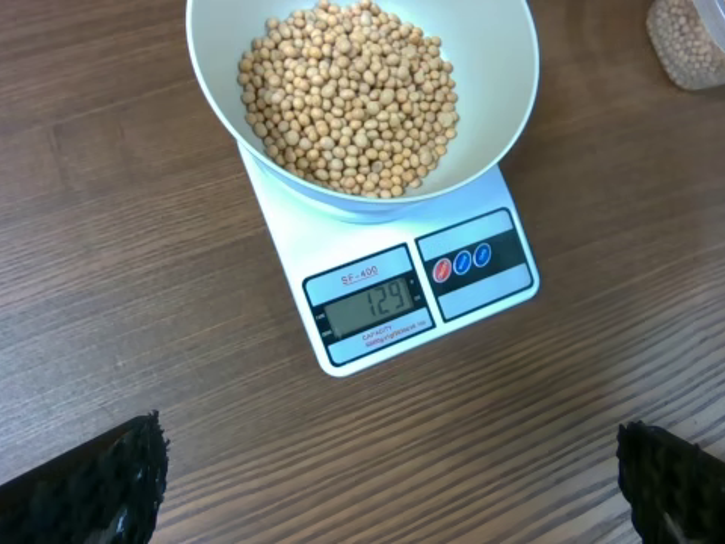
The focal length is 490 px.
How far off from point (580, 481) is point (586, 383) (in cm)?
6.4

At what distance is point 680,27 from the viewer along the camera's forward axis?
33.4 centimetres

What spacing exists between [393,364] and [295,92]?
16.9cm

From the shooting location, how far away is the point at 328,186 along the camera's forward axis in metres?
0.27

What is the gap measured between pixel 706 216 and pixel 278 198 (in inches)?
12.57

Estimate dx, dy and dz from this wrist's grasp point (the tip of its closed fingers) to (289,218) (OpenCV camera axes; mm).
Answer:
(-49, -65, 196)

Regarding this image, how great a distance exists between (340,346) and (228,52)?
0.17 meters

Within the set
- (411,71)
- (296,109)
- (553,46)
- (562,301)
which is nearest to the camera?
(296,109)

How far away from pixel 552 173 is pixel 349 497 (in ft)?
0.84

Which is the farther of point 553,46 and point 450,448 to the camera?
point 553,46

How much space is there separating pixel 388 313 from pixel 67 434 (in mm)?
189

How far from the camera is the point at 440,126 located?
0.29 meters

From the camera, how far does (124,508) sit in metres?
0.09

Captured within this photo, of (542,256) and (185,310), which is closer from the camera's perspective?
(185,310)

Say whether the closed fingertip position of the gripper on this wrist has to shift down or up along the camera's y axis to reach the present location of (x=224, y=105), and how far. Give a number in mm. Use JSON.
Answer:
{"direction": "up", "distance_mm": 112}

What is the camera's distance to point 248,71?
27.5 cm

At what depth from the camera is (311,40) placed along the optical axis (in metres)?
0.28

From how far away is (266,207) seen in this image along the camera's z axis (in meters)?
0.29

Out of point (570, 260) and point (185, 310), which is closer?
point (185, 310)

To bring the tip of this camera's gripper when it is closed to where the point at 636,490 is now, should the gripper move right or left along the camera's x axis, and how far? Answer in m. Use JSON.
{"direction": "right", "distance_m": 0.046}

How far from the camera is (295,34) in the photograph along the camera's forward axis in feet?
0.92

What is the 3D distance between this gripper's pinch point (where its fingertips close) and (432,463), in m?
0.23

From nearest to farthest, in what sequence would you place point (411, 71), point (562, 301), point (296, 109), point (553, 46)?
1. point (296, 109)
2. point (411, 71)
3. point (562, 301)
4. point (553, 46)

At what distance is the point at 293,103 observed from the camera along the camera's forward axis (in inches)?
10.41

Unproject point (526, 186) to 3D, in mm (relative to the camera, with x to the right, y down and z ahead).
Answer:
(117, -61, 340)

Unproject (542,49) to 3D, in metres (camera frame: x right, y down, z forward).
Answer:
(0.137, -0.170, 0.361)

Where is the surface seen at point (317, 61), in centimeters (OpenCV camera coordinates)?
(-2.4, -11.7, 27.4)
